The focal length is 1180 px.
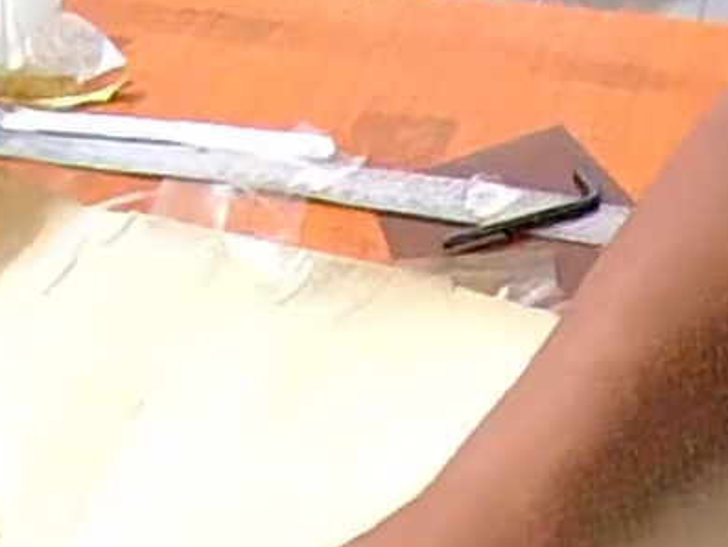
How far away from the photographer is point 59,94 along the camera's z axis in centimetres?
57.4

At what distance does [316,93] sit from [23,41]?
0.140m

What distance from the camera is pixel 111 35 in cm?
61.2

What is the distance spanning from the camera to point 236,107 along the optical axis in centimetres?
59.0

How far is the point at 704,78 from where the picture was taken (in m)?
0.555

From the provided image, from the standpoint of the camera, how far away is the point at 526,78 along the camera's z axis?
0.558 metres

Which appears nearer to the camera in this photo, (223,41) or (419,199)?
(419,199)

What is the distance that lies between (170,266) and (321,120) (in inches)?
6.06

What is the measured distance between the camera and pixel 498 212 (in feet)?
1.582

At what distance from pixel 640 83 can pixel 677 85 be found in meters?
0.018

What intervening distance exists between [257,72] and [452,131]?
0.388 feet

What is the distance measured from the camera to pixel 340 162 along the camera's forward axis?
51.6cm

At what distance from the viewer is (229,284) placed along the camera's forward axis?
17.79 inches

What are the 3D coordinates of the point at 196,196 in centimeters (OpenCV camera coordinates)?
(-7.0, -3.3, 49.6)

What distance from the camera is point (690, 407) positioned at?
15.58 inches

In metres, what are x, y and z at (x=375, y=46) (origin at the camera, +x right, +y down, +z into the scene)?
(0.005, -0.113, 0.582)

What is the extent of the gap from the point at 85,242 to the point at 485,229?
0.516 feet

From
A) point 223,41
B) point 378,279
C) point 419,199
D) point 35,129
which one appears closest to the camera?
point 378,279

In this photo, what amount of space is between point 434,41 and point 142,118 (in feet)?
0.475

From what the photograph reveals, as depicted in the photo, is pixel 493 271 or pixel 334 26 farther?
pixel 334 26

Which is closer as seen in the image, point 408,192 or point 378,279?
point 378,279

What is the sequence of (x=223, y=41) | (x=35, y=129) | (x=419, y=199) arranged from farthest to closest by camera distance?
(x=223, y=41), (x=35, y=129), (x=419, y=199)

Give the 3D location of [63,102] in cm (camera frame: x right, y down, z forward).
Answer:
(-14.4, -8.3, 57.1)
